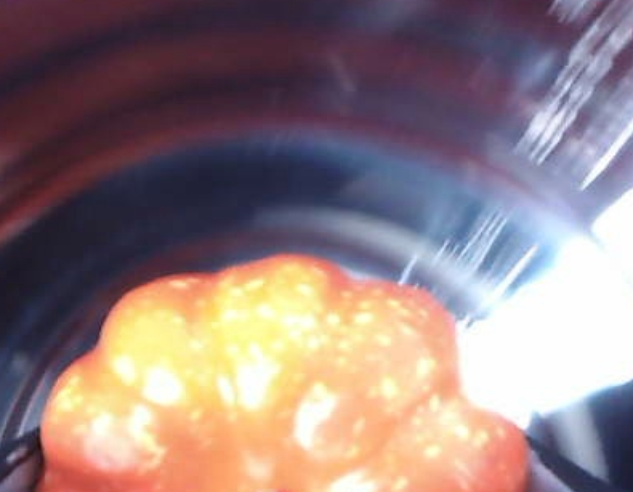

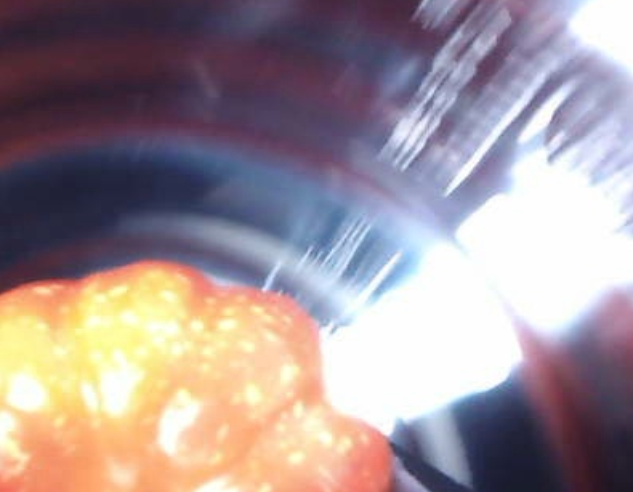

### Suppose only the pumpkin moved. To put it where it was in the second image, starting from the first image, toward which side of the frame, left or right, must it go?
left

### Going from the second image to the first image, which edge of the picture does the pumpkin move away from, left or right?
left

